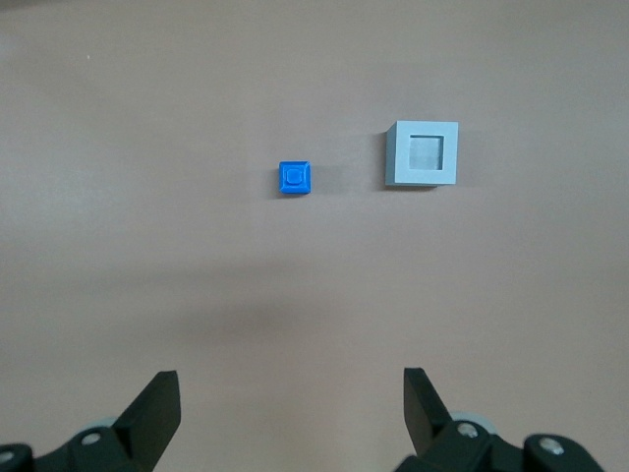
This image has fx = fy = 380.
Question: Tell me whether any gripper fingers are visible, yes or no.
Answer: Yes, two black ones

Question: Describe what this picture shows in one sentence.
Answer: A small bright blue block and a larger light blue square block with a recessed top sit on a plain beige-grey surface, with two black gripper fingers at the bottom edge.

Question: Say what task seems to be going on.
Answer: Probably picking up or placing blocks

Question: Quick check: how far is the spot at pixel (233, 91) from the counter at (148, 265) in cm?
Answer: 32.5 centimetres

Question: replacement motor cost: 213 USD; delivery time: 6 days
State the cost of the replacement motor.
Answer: 213 USD

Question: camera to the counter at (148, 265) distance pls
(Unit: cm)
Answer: 64.2 centimetres

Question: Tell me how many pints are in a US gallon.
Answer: There are 8 pints in a US gallon.

